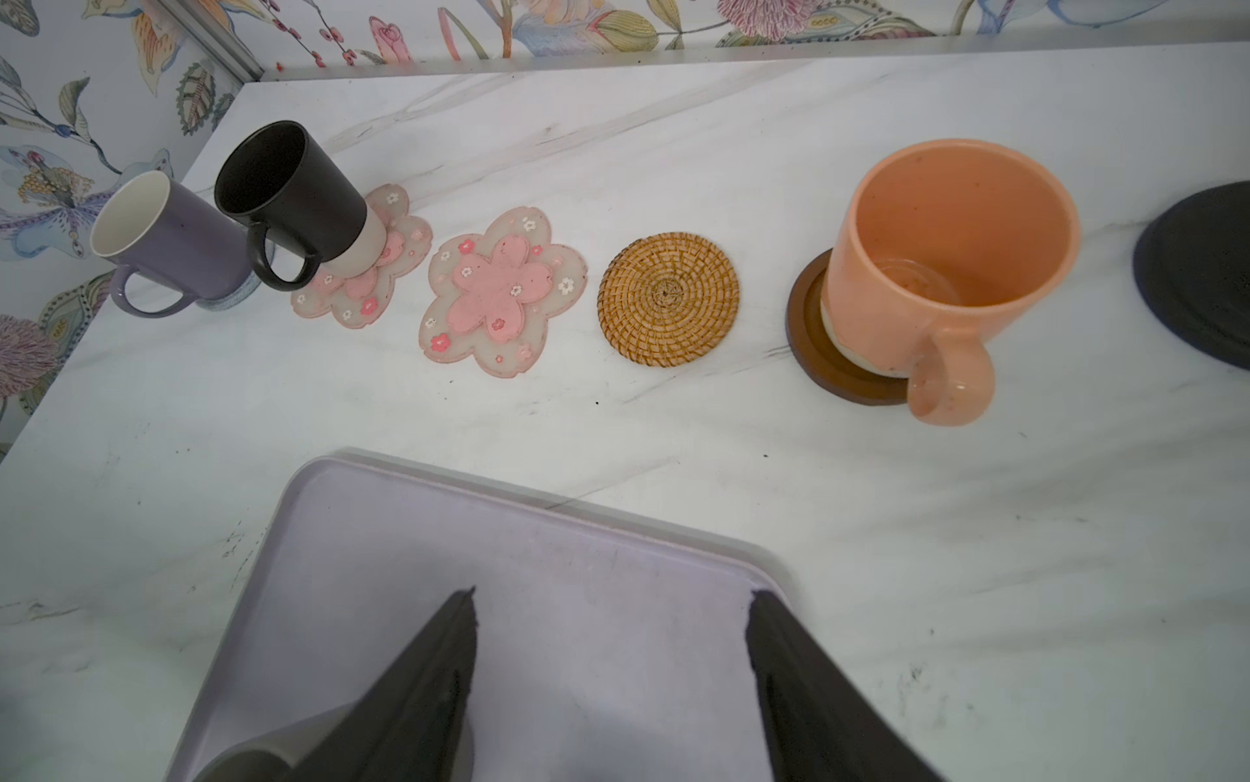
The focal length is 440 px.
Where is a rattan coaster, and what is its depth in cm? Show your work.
Location: (670, 281)
Opposite edges: (598, 299), (738, 299)
Apparent size = 738 - 598 = 140 px
Actual size ≈ 10.6 cm
Distance from the camera = focal length × actual size / apparent size = 440 × 10.6 / 140 = 33.3 cm
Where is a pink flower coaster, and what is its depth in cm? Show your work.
Location: (505, 278)
Opposite edges: (448, 362), (545, 218)
Apparent size = √((545 - 448)² + (362 - 218)²) = 174 px
Actual size ≈ 14.6 cm
Distance from the camera = focal length × actual size / apparent size = 440 × 14.6 / 174 = 36.9 cm
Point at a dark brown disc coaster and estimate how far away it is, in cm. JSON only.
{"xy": [848, 381], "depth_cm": 27.5}
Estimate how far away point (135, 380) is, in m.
0.45
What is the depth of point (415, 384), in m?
0.36
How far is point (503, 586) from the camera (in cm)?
28.9
